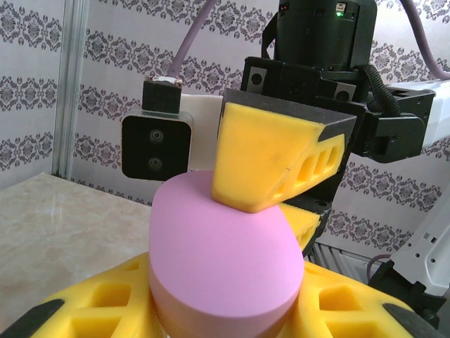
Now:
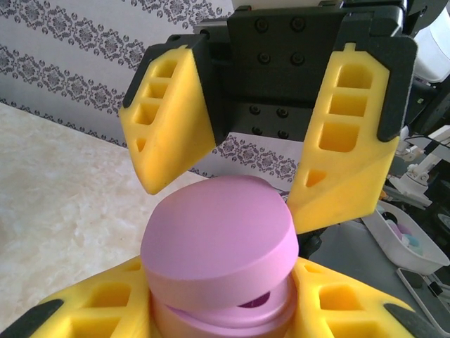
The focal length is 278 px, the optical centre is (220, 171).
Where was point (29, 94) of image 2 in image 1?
[105, 175]
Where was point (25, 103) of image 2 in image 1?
[101, 183]
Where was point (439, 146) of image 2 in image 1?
out of view
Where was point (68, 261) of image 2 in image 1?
out of view
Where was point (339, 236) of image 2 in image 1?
[446, 308]
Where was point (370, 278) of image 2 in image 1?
out of view
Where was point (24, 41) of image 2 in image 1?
[104, 131]
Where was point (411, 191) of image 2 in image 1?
out of view
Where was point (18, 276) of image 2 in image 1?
out of view
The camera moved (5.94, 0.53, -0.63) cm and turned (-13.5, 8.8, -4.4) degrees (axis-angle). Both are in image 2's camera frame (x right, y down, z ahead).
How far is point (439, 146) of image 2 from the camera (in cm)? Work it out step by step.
Same point in image 1: out of view, so can't triangulate
Depth ≈ 69.4 cm
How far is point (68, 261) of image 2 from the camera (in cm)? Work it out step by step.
Same point in image 1: out of view, so can't triangulate
Depth ≈ 38.8 cm
